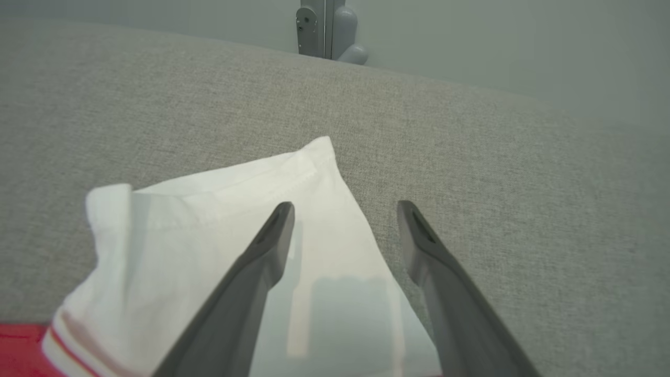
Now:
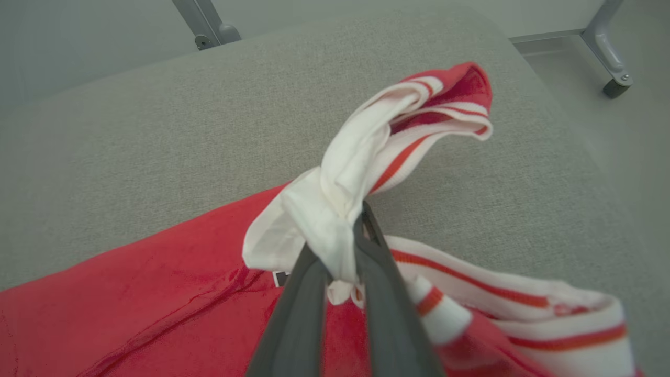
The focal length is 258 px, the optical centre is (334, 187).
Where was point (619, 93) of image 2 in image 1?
out of view
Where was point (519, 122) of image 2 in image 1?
out of view
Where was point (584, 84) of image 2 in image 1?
out of view
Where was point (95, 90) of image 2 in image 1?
[142, 71]
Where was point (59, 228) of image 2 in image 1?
out of view
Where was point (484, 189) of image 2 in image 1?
out of view
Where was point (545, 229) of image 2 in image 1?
out of view
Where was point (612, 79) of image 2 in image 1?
out of view
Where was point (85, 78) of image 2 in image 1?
out of view
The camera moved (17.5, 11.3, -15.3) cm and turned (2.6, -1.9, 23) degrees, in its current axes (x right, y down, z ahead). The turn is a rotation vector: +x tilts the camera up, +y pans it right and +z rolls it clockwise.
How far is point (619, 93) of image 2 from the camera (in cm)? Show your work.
Same point in image 1: out of view, so can't triangulate
Estimated depth ≈ 62.8 cm
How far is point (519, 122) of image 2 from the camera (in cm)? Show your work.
Same point in image 1: out of view, so can't triangulate
Estimated depth ≈ 23.6 cm
